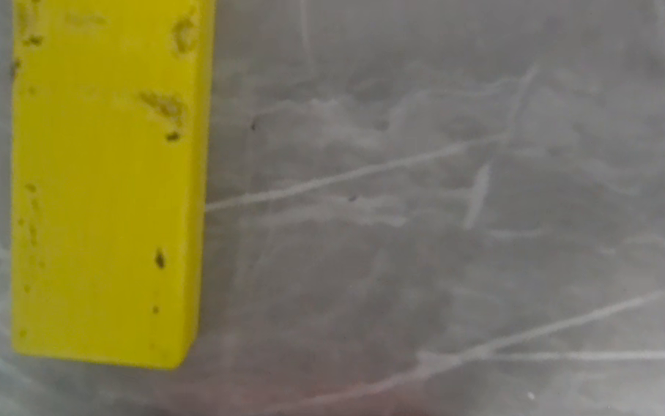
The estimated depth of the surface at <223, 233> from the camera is 0.09 meters.
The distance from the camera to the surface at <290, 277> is 0.09 meters.
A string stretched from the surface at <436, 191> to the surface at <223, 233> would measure 0.04 meters.
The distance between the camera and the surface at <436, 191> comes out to 0.09 meters.
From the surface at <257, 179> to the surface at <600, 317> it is 0.07 meters.
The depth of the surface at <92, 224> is 0.08 meters.
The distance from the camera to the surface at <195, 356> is 0.09 meters.
